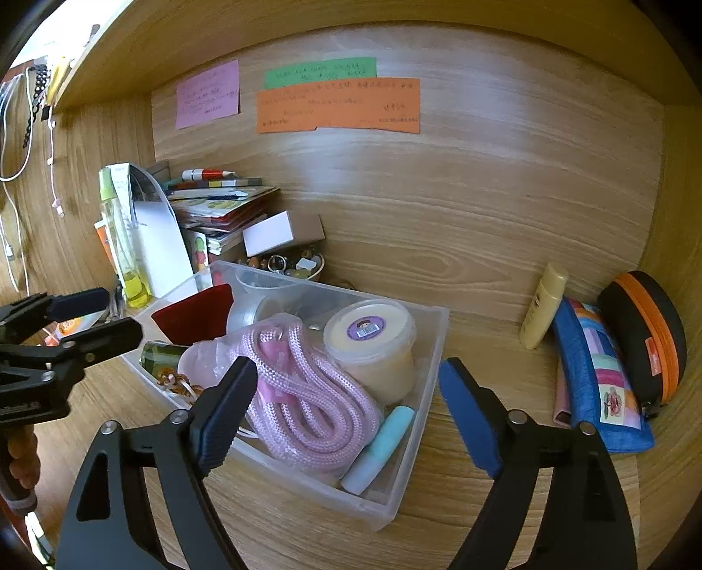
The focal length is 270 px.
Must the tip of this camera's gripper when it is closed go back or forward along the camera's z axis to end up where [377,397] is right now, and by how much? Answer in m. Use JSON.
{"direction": "forward", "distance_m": 0.063}

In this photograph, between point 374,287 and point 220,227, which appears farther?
point 374,287

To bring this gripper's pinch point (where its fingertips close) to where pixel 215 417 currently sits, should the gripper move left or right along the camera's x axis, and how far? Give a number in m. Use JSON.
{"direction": "left", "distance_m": 0.041}

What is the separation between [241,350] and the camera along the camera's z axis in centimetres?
16.4

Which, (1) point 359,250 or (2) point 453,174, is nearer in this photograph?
(2) point 453,174

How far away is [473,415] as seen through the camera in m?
0.08

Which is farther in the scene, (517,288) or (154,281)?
(154,281)

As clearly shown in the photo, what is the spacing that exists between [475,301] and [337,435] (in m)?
0.25

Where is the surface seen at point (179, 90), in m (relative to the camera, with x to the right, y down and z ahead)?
(-0.274, -0.331, 0.288)

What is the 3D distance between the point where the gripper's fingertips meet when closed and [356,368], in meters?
0.05

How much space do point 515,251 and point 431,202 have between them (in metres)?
0.11

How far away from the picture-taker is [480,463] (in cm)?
6.3

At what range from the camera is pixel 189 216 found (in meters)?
0.27

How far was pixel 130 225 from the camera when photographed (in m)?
0.30

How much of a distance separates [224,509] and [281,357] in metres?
0.13

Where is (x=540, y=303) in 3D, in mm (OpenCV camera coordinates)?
(209, 13, 239)

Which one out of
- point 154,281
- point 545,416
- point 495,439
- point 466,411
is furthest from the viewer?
point 154,281

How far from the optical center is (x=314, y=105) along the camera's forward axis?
0.26 metres

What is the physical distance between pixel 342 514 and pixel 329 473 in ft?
0.14

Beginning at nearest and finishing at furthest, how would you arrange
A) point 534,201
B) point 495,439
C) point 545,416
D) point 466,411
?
point 495,439
point 466,411
point 545,416
point 534,201

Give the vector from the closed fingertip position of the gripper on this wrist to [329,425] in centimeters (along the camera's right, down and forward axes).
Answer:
(-1.2, 4.7, 2.7)

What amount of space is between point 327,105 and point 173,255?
0.26 meters

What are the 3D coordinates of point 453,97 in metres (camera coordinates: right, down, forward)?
(0.109, -0.197, 0.208)

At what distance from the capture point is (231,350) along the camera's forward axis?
167 millimetres

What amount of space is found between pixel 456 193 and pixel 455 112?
0.295 ft

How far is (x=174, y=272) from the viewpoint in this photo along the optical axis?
30.4 cm

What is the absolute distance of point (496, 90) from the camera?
18.5 centimetres
